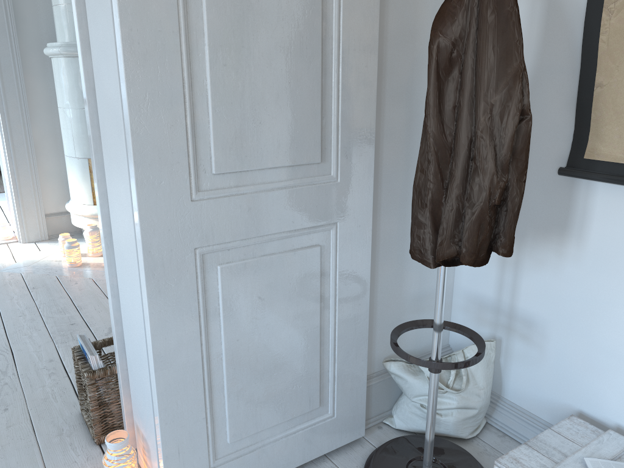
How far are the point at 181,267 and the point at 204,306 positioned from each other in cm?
12

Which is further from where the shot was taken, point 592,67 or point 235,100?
point 592,67

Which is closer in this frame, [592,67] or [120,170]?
[120,170]

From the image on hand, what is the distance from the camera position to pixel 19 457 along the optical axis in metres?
1.71

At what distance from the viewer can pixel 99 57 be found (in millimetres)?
1256

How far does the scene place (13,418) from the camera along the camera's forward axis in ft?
6.25

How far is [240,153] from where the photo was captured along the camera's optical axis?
50.0 inches

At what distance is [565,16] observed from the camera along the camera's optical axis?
4.83 feet

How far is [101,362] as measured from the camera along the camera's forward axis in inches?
68.0

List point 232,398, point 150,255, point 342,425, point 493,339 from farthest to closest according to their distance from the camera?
point 493,339
point 342,425
point 232,398
point 150,255

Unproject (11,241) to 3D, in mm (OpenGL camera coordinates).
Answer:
(-2166, 21, -3891)

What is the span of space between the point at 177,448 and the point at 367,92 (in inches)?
41.3

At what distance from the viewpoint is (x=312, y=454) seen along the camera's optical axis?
1662 millimetres

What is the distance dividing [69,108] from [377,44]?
8.89 ft

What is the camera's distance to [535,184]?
5.36ft

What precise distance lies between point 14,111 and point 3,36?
0.48m

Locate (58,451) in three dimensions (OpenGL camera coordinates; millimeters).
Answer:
(-816, -669, -1742)

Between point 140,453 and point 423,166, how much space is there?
46.5 inches

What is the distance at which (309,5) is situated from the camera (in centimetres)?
128

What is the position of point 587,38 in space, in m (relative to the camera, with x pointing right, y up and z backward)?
(0.72, 0.53, -1.40)

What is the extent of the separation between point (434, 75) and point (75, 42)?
288cm

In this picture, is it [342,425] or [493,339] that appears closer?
[342,425]

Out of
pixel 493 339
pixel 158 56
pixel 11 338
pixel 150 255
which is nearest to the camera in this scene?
pixel 158 56
